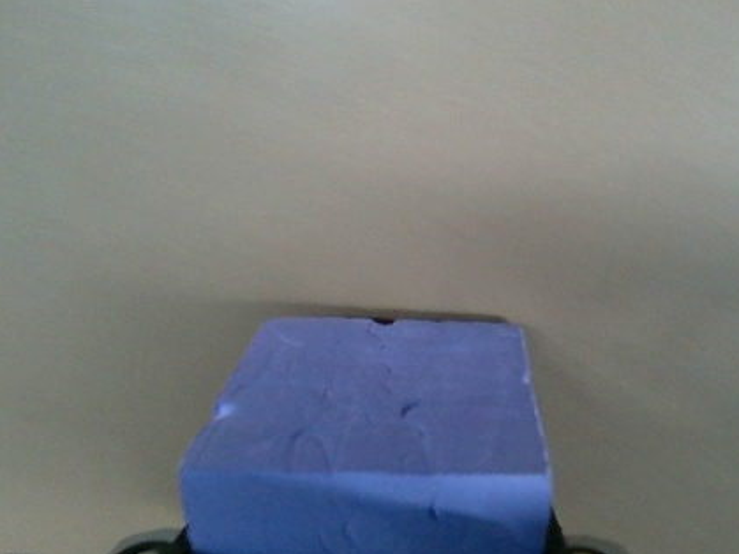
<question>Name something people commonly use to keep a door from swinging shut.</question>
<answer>A doorstop</answer>
<question>what is distance between pixel (300,321) and the brown table at pixel (651,147)
Use centimetres.</question>
<answer>8.9cm</answer>
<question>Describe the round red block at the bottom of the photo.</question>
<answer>It's actually blue and box-shaped.</answer>
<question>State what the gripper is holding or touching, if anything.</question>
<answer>It appears to be holding a blue block between its fingers, which are barely visible at the bottom edge.</answer>
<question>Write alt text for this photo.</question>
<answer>A scuffed blue block in front of a robot gripper, against a plain beige-grey surface.</answer>
<question>Find how much deeper pixel (32,500) is than pixel (526,198) in this image. Use centimetres.</question>
<answer>4.8cm</answer>
<question>Work out how far pixel (323,198) is from pixel (427,540). Use centimetres.</question>
<answer>8.6cm</answer>
